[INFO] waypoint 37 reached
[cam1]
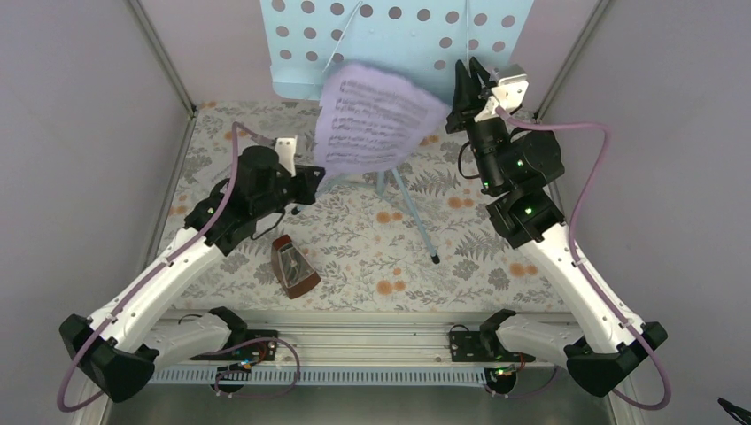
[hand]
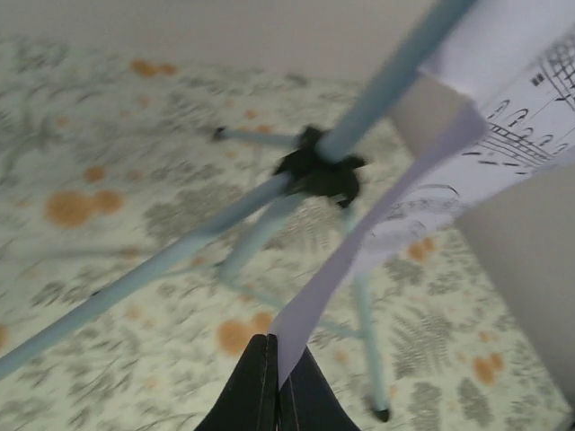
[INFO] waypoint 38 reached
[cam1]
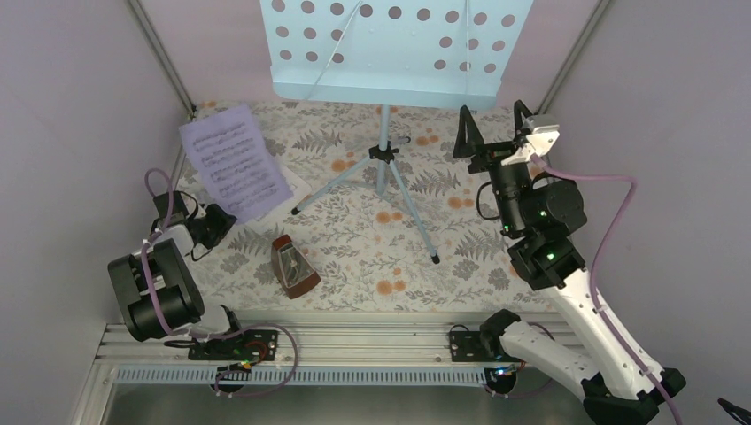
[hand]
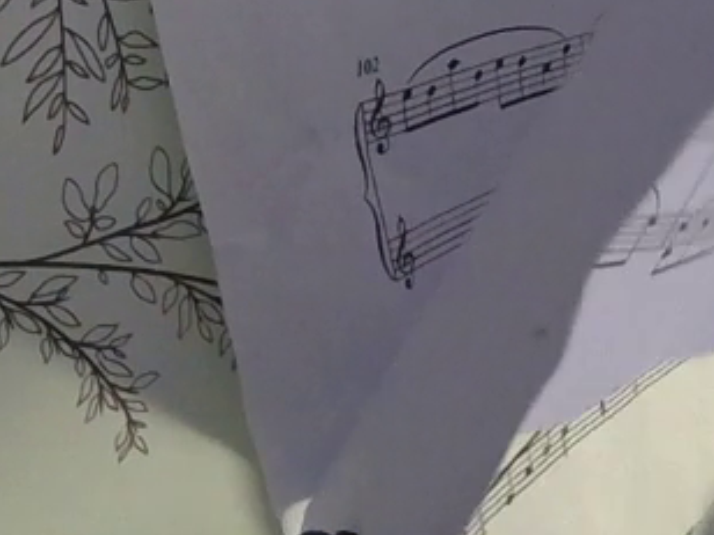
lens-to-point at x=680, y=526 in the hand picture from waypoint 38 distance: 22 cm
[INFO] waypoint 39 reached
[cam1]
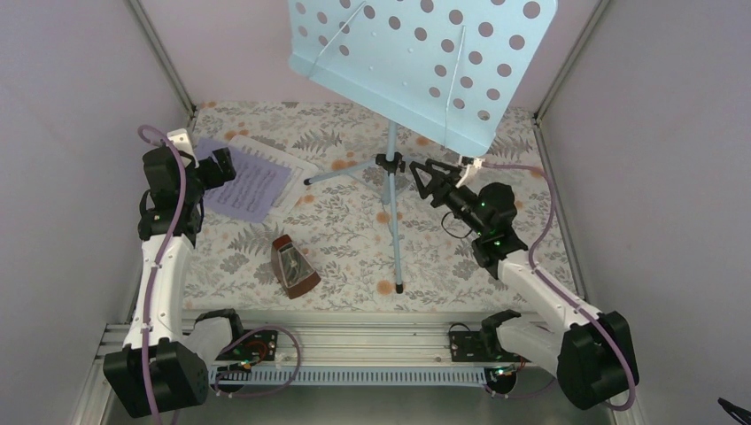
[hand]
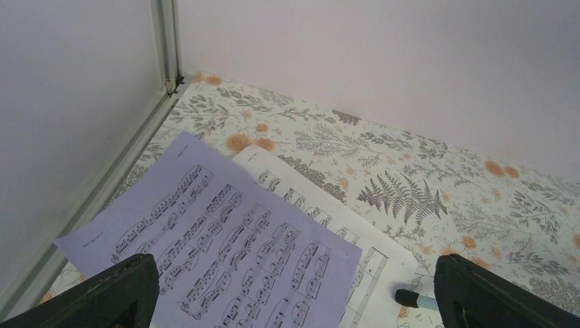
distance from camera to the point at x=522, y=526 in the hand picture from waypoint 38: 18 cm
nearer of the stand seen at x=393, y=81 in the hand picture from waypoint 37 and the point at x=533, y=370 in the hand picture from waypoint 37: the stand seen at x=393, y=81 in the hand picture from waypoint 37
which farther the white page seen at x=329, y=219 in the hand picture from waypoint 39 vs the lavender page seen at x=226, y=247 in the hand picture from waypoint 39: the white page
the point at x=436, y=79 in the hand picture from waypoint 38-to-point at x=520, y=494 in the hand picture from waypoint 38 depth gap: 3 cm
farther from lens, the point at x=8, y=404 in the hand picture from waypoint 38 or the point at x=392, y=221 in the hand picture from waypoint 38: the point at x=392, y=221 in the hand picture from waypoint 38
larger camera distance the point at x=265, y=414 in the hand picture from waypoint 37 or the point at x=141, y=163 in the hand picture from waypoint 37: the point at x=141, y=163 in the hand picture from waypoint 37
